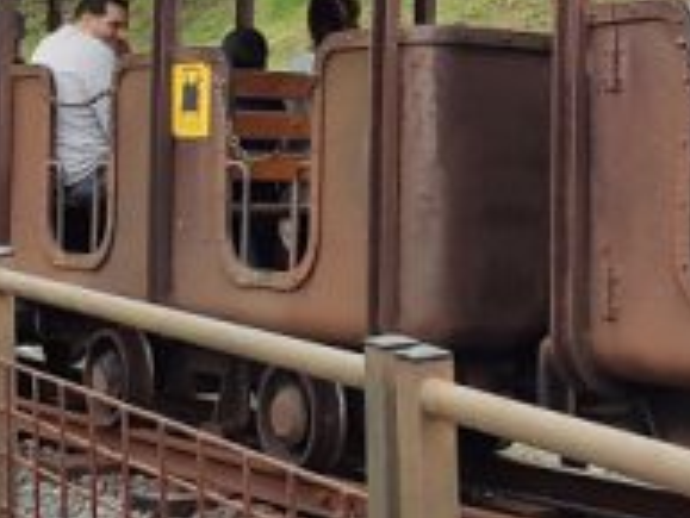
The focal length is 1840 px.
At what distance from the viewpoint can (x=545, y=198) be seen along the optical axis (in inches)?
241

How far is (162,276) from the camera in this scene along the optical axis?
707 centimetres

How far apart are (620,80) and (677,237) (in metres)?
0.51

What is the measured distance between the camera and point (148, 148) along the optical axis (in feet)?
23.6

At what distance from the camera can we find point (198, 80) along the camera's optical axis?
22.7ft

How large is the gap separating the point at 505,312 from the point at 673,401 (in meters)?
0.76

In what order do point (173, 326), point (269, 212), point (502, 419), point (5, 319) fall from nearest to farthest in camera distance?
point (502, 419)
point (173, 326)
point (5, 319)
point (269, 212)

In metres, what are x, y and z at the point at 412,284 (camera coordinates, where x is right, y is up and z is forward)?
(0.22, -0.08, 5.85)

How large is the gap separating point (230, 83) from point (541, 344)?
189 centimetres

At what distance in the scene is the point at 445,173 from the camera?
5.79m

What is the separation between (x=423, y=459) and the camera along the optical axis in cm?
227

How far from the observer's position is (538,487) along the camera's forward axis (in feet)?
21.1

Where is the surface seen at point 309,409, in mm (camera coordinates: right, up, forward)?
(-122, -524, 6505)

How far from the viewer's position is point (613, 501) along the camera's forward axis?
19.9 ft

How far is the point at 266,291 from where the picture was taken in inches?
260

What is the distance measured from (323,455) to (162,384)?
64.2 inches

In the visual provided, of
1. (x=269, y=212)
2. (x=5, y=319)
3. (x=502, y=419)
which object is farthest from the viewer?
(x=269, y=212)

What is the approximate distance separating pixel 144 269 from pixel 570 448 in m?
5.23

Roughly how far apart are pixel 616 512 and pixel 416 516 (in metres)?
3.73

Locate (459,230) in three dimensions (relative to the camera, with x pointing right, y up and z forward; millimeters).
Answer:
(365, 92, 5834)

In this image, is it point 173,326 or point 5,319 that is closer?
point 173,326

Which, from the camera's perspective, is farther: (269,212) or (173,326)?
(269,212)
